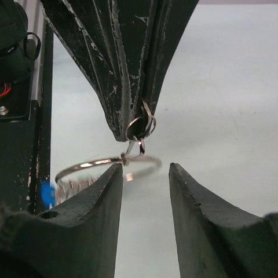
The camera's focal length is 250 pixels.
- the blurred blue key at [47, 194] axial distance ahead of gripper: 7.6 centimeters
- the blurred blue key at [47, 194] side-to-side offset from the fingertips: left by 13.6 centimeters
